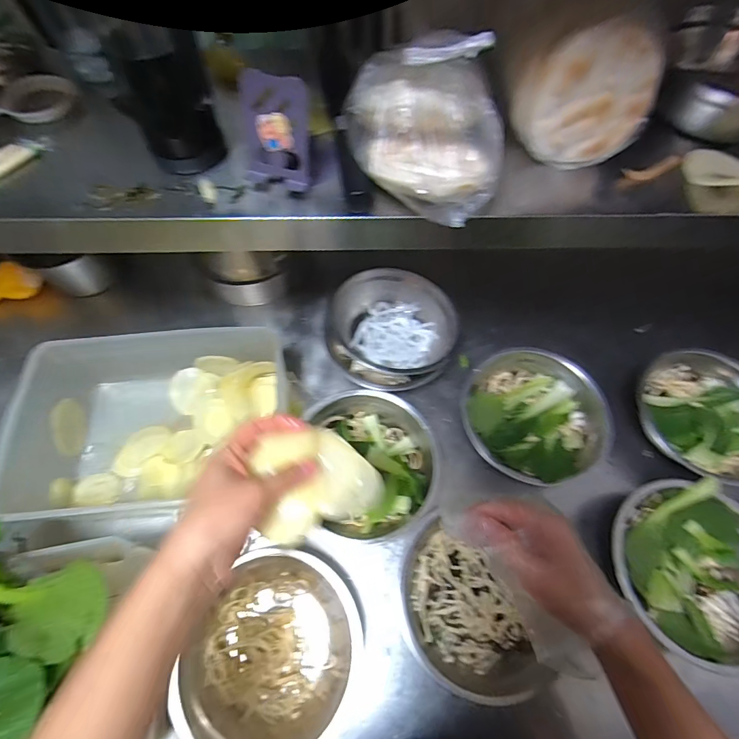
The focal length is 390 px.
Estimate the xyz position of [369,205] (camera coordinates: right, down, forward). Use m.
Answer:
(0.000, -0.154, 0.368)

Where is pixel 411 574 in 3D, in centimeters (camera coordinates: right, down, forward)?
(5.1, 25.0, 47.7)

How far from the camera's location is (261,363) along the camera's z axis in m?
0.549

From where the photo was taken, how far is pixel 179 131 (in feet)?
1.180

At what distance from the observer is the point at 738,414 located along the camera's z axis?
1.808 feet

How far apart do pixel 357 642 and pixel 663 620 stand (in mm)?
345

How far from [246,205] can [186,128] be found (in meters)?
0.084

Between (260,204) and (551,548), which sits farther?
(260,204)

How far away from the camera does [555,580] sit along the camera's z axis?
301 millimetres

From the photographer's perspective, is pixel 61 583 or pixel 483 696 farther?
pixel 483 696

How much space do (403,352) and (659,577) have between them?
420 millimetres

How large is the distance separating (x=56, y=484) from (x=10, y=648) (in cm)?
23.1

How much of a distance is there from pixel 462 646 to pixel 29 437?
1.862 ft

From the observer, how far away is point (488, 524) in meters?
0.330

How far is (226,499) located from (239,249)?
0.465 metres

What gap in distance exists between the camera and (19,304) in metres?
0.654

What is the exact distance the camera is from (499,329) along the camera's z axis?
67.5 cm

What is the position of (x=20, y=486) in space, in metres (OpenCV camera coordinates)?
(-0.405, 0.136, 0.454)

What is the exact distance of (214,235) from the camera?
60.8 centimetres

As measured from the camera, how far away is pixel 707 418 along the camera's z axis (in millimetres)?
530

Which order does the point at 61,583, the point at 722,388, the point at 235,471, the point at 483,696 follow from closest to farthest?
the point at 235,471 → the point at 61,583 → the point at 483,696 → the point at 722,388

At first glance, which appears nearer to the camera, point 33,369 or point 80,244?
point 33,369

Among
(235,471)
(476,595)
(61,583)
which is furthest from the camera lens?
(476,595)
